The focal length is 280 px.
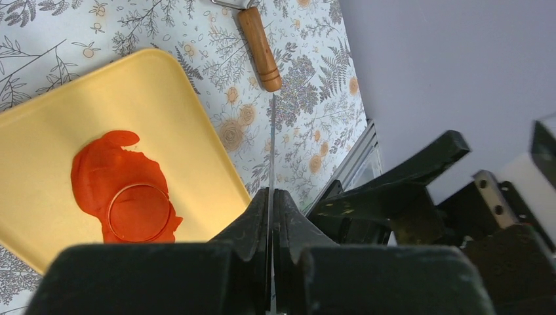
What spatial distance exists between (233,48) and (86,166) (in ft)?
0.760

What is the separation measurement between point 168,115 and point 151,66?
0.180 feet

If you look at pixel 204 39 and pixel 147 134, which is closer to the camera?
pixel 147 134

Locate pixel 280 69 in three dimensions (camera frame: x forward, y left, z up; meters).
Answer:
(0.460, -0.002, 0.148)

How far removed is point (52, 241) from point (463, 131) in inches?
28.88

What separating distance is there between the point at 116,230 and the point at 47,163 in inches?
3.59

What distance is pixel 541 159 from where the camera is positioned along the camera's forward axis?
0.162 meters

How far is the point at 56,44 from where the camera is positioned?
9.61 inches

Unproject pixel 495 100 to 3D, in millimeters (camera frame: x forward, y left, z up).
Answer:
(546, -423, 117)

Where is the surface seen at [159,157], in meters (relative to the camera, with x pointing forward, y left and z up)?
(0.323, 0.138, 0.003)

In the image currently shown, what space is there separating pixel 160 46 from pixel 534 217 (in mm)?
357

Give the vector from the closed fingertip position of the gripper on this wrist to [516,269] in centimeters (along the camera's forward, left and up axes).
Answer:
(0.4, -13.2, -4.1)

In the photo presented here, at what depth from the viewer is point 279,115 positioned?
0.471m

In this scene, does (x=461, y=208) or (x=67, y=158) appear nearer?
(x=461, y=208)

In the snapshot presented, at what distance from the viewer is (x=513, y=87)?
20.26 inches

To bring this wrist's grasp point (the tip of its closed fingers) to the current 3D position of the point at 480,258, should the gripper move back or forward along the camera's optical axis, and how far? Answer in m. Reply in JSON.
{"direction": "forward", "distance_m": 0.022}

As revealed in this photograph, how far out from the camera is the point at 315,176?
0.570 meters

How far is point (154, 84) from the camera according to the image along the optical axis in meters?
0.309

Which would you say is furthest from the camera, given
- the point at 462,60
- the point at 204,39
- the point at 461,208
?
the point at 462,60

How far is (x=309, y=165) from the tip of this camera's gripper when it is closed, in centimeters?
40.5

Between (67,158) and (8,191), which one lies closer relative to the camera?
(8,191)

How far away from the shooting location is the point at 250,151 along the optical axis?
16.91 inches

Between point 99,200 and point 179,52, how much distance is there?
0.607 feet

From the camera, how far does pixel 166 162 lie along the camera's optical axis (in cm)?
33.0

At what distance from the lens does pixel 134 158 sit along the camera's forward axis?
0.990ft

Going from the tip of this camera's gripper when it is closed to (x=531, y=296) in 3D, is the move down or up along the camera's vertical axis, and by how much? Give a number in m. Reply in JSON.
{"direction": "down", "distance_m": 0.051}

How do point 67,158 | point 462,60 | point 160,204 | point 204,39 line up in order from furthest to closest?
1. point 462,60
2. point 204,39
3. point 160,204
4. point 67,158
